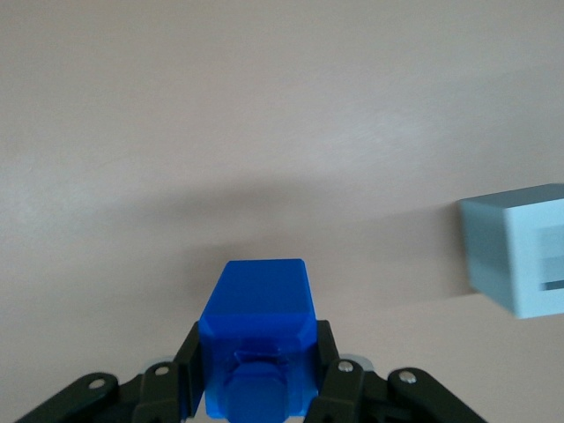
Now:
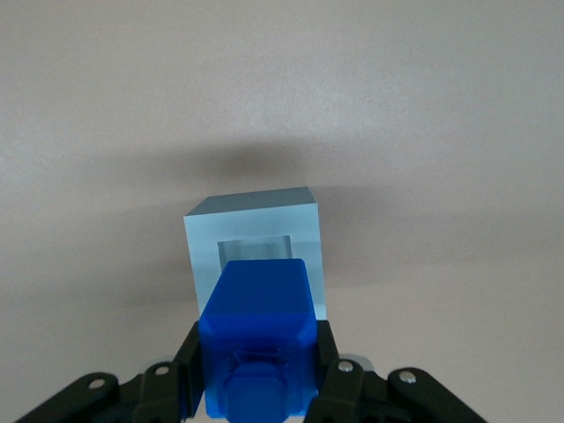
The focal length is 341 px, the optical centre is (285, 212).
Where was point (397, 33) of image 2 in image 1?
out of view
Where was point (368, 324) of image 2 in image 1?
out of view
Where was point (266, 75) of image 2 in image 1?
[512, 88]
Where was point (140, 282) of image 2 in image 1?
[393, 284]
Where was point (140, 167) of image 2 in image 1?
[399, 178]
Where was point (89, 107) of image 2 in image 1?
[356, 129]
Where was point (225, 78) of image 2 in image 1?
[475, 95]
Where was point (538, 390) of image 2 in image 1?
out of view
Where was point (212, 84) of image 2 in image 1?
[465, 100]
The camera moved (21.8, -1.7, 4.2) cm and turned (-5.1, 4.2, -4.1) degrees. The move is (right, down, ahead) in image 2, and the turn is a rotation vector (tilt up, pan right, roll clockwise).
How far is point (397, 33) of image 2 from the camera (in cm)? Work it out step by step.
Match in image 1: out of view, so can't triangulate
Depth by eye ≈ 27.8 cm
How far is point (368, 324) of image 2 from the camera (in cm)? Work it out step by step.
Match in image 1: out of view, so can't triangulate
Depth by eye ≈ 33.4 cm
